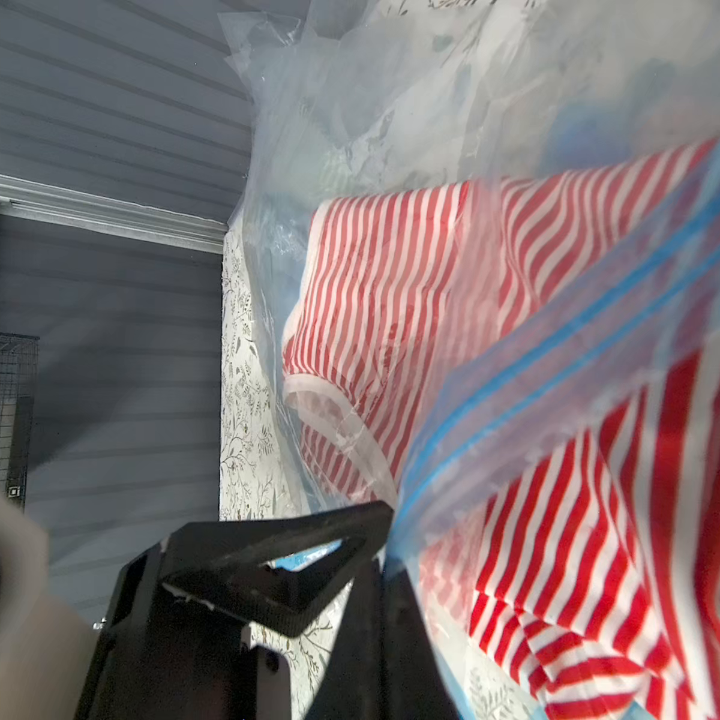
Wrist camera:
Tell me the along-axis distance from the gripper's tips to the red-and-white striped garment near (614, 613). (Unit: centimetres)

3 centimetres

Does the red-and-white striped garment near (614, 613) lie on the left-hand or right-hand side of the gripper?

right

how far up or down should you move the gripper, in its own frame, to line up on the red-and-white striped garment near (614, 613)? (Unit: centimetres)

down 6 centimetres

